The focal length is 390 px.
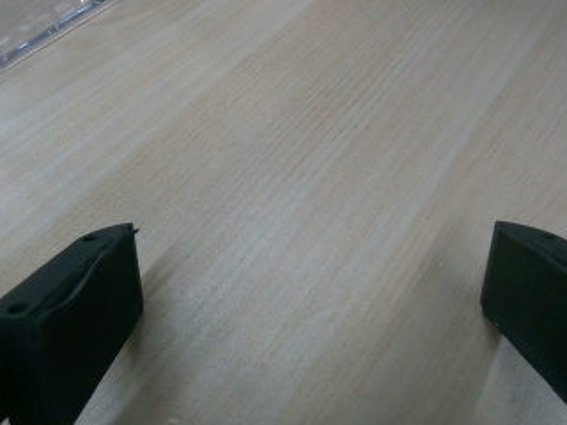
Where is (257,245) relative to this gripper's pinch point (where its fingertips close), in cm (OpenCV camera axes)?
(-1.7, 0.2, 0.4)

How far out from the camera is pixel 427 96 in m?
0.146

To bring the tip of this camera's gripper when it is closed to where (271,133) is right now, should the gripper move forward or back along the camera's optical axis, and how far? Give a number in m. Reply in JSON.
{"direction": "forward", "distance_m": 0.024}

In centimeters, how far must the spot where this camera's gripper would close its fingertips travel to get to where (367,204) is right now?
2.3

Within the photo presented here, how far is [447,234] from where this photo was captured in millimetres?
118

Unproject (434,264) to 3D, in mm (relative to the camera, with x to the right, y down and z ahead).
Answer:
(45, 15, 114)

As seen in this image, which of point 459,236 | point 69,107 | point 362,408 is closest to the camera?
point 362,408

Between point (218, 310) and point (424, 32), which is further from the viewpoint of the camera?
point (424, 32)

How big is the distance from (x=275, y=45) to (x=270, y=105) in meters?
0.034

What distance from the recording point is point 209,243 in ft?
0.385

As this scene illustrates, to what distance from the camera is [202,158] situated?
13.3cm

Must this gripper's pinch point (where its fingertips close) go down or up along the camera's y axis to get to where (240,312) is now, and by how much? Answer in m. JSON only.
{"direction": "down", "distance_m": 0.020}

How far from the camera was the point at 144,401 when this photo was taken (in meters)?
0.097

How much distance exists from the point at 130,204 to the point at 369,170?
0.261 feet

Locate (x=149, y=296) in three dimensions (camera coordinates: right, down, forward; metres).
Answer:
(-0.038, 0.024, 0.110)

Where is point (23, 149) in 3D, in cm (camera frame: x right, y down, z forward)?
(-9.2, -2.2, 13.5)

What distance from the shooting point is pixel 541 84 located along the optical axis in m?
0.150

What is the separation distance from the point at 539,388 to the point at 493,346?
0.014 meters

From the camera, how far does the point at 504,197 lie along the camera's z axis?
0.125 meters

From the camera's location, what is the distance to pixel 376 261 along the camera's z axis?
11.4 centimetres

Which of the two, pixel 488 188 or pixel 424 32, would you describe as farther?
pixel 424 32

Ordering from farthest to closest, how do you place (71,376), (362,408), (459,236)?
(459,236), (362,408), (71,376)

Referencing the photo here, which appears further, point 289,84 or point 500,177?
point 289,84

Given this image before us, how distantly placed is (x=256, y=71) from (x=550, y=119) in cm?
11.2

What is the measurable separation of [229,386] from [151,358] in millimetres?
22

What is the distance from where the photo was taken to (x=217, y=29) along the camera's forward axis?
16.5cm

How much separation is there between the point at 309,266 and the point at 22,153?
108mm
